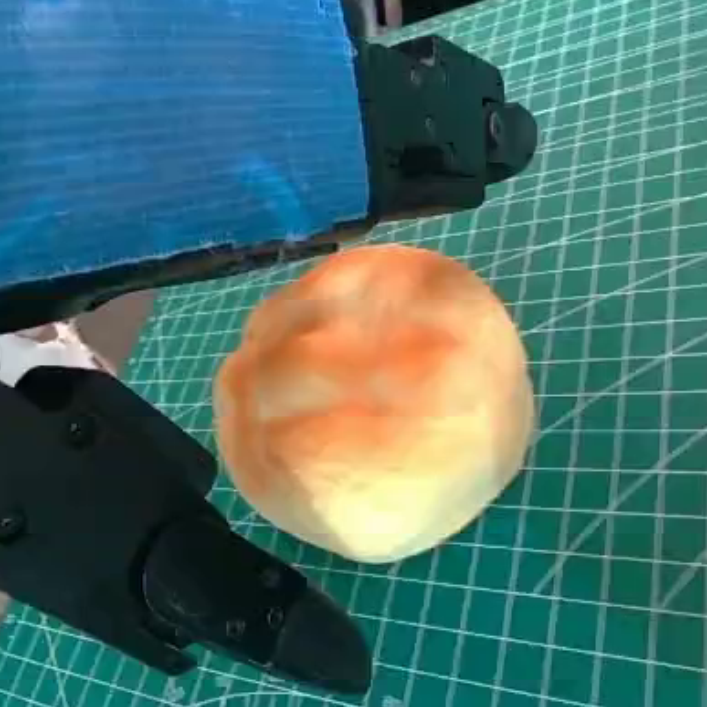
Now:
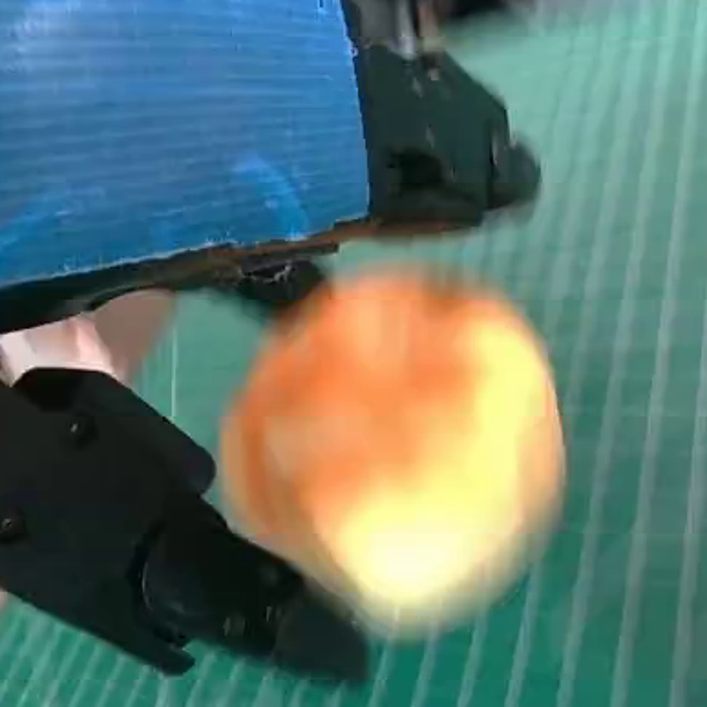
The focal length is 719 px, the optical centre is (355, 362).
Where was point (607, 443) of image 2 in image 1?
[581, 388]
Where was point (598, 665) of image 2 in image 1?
[580, 593]
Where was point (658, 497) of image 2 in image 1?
[630, 436]
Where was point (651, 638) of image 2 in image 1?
[627, 564]
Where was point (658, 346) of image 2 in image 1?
[626, 295]
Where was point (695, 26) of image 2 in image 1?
out of view
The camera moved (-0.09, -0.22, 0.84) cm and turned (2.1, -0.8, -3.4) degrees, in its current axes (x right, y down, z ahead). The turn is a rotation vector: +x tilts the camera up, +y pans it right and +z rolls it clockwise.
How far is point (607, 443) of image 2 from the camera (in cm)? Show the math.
Same point in image 1: (581, 388)
Lens distortion: small
Without the rotation = (581, 388) rotated by (-2.1, 0.8, 3.4) degrees = (590, 428)
Parallax in x = 590 - 607 = -17 px
Pixels from centre = 590 - 355 = 235 px
Depth = (focal length × move right - pixels from centre × move ahead) / parallax = (719 × (-0.09) - 235 × 0.84) / (-17) = (-64.71 - 197.4) / (-17) = -262.11 / (-17) = 15.4 cm
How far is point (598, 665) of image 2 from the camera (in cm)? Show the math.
Same point in image 1: (580, 593)
Lens distortion: small
Without the rotation = (580, 593) rotated by (-2.1, 0.8, 3.4) degrees = (579, 637)
Parallax in y = 637 - 665 = -28 px
Pixels from centre = 637 - 362 = 275 px
Depth = (focal length × move down - pixels from centre × move ahead) / parallax = (719 × (-0.22) - 275 × 0.84) / (-28) = (-158.18 - 231) / (-28) = -389.18 / (-28) = 13.9 cm
